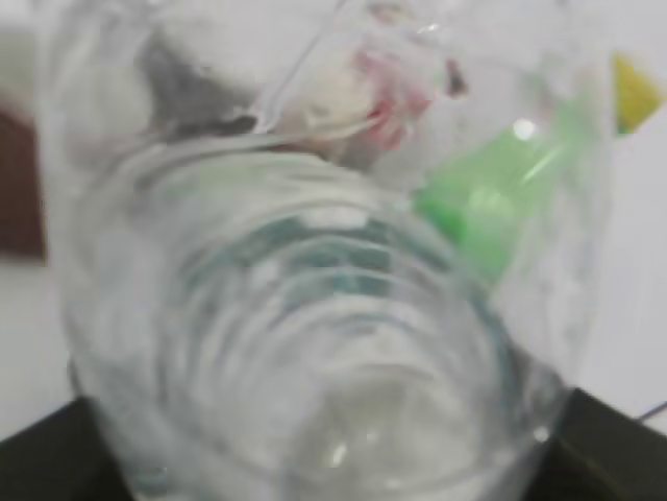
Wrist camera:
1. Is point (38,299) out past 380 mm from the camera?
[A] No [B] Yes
A
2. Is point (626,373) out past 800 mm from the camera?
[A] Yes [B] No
B
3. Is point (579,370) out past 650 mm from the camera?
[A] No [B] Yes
A
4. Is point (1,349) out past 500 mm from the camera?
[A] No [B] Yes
A
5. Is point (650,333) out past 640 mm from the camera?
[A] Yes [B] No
B
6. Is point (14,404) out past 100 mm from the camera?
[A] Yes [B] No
A
